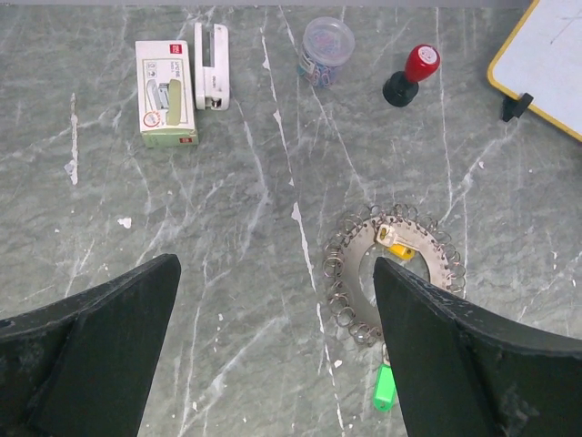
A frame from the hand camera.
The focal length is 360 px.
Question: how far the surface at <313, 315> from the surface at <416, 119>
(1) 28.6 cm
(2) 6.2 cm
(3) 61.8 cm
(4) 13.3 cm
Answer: 1

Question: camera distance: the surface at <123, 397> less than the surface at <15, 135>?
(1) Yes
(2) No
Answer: 1

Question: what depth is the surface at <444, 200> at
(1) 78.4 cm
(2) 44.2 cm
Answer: 2

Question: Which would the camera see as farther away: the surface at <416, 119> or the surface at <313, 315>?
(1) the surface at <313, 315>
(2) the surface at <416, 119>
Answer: 2

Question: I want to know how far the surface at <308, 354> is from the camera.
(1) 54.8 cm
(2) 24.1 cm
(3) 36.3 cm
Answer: 3

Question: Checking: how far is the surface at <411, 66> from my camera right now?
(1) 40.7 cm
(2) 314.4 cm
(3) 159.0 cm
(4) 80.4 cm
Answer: 1

